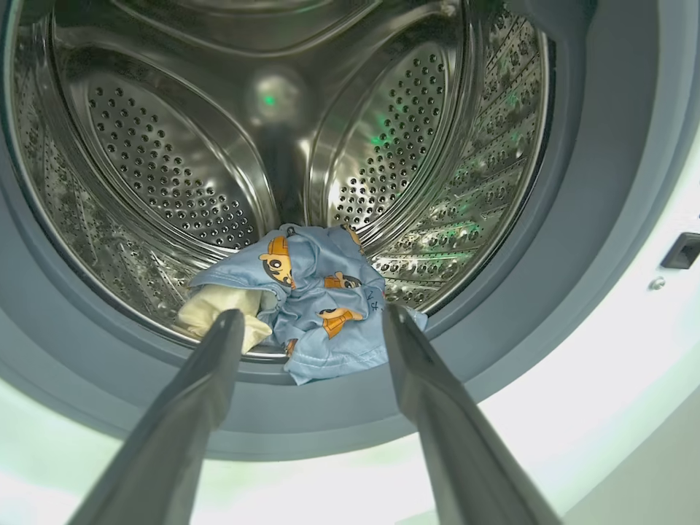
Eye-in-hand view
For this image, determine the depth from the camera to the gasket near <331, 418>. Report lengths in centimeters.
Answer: approximately 23.0 cm
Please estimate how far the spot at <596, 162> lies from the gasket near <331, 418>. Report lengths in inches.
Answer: approximately 8.0 in
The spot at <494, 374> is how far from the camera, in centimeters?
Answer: approximately 21.6 cm
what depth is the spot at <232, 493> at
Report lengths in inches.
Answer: approximately 8.8 in
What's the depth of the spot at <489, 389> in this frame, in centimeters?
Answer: approximately 22.2 cm
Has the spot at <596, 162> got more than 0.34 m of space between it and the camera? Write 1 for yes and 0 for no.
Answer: 0
